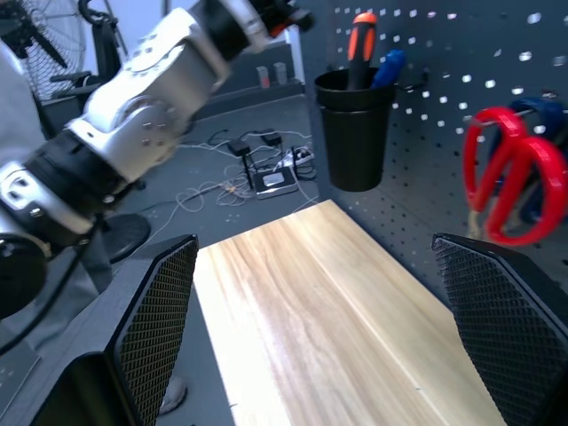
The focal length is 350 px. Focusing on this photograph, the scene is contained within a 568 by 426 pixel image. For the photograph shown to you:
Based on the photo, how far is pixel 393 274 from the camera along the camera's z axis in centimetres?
50.9

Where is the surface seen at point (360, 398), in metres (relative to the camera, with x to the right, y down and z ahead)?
(0.088, 0.202, 0.373)

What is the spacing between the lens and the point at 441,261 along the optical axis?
100 mm

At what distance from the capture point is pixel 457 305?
0.091 m

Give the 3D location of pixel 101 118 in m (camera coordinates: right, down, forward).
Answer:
(-0.114, -0.060, 0.225)

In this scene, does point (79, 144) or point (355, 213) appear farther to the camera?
point (355, 213)

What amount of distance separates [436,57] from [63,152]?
1.045 feet

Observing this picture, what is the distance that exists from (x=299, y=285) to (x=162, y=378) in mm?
461

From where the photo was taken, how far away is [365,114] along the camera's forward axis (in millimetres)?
347

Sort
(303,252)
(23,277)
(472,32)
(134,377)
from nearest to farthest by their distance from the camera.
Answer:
(134,377), (23,277), (472,32), (303,252)

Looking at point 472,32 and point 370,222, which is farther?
point 370,222

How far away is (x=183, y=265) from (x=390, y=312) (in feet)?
1.382

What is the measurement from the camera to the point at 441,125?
1.137 ft

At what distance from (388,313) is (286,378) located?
0.155 metres

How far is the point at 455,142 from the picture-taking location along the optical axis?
33.7cm

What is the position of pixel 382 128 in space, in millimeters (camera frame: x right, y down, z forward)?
(110, -88, 370)

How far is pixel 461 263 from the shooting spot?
0.088m

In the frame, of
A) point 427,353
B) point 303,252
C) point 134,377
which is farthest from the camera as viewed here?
point 303,252

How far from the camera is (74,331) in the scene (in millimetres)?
61

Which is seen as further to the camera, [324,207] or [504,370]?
[324,207]

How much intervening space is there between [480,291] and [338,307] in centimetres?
41.6

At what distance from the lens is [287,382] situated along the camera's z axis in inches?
15.82
